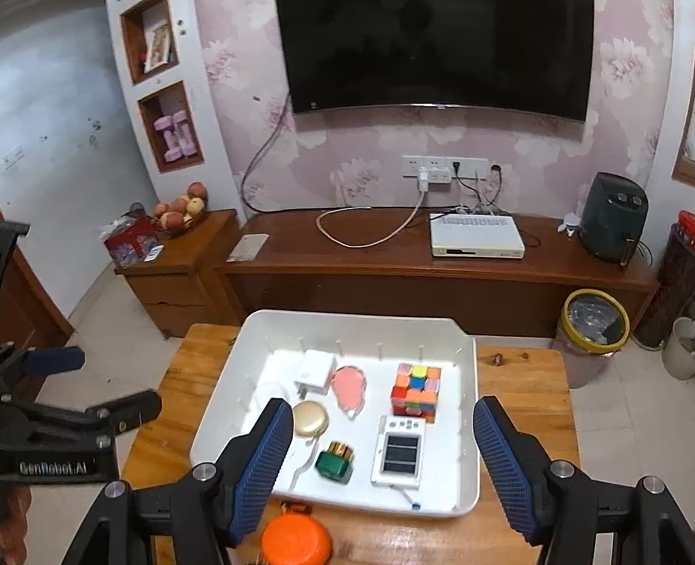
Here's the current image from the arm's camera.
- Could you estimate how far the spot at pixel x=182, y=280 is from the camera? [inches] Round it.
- roughly 46 inches
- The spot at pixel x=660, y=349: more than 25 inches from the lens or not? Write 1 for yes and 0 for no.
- 1
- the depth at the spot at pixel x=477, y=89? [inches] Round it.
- roughly 37 inches
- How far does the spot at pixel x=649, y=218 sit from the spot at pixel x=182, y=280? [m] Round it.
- roughly 1.90 metres
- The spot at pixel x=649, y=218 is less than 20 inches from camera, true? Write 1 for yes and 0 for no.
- 0
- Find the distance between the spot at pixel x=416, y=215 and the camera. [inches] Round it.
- roughly 52 inches
